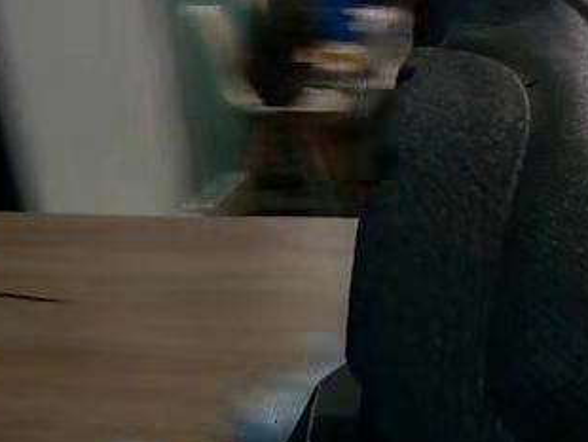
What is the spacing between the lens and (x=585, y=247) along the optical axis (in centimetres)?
5.9

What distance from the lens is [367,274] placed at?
0.213 feet

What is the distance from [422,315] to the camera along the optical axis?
60 mm

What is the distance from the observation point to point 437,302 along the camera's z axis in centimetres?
6.0

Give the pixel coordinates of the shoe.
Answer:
[587, 346]

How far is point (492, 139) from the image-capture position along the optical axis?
0.221 feet

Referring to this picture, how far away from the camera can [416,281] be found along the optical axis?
0.061 m

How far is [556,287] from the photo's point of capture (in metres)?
0.058

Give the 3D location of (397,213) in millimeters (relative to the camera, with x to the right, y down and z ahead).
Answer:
(9, -1, 65)

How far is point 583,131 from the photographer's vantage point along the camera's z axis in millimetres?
66
